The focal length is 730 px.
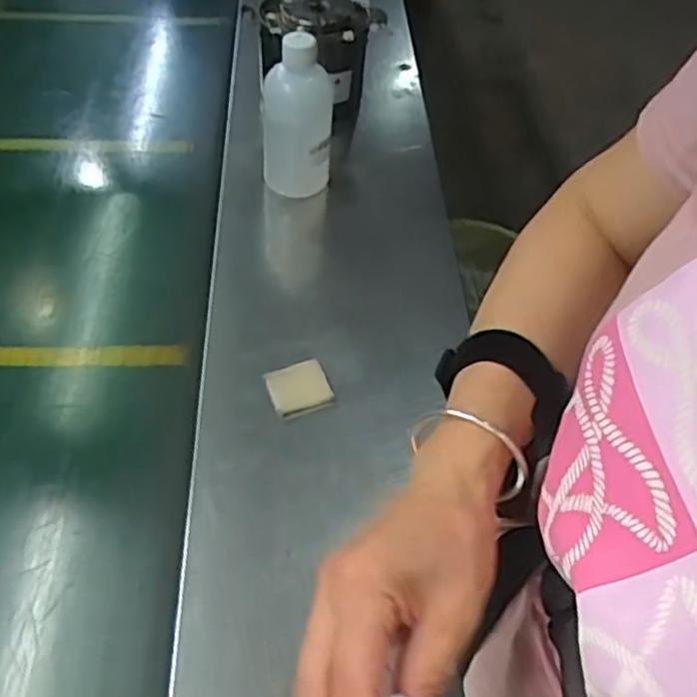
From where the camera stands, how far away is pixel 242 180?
1.061 m

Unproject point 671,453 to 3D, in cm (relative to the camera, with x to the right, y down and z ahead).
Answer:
(11.8, 3.8, 26.6)

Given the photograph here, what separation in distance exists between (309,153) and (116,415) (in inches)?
15.02

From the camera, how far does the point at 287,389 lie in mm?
682

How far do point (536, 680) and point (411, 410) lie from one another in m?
0.345

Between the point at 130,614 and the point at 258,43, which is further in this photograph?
the point at 258,43

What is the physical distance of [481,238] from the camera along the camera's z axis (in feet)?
6.267

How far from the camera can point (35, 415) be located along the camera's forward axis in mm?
704

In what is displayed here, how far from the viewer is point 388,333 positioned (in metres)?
0.729

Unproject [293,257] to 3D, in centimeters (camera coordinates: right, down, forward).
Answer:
(-6.9, -11.4, 91.1)

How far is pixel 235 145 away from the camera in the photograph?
1.075m

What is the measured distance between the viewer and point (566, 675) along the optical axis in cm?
34.7

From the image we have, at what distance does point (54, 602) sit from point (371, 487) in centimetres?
26.9

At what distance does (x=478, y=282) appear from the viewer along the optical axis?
182.3 centimetres

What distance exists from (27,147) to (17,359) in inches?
15.44

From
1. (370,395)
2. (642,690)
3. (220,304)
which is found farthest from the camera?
(220,304)

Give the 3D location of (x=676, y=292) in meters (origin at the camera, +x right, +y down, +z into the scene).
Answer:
(0.127, -0.022, 0.281)

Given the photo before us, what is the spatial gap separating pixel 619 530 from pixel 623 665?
1.91 inches

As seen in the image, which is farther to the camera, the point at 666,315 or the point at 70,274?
the point at 70,274

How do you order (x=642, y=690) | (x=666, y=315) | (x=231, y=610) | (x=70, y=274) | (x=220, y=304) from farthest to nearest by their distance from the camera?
(x=70, y=274)
(x=220, y=304)
(x=231, y=610)
(x=666, y=315)
(x=642, y=690)

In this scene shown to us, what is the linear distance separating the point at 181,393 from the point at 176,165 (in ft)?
1.522

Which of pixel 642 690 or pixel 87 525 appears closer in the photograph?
pixel 642 690

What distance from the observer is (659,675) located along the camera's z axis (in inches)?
9.73
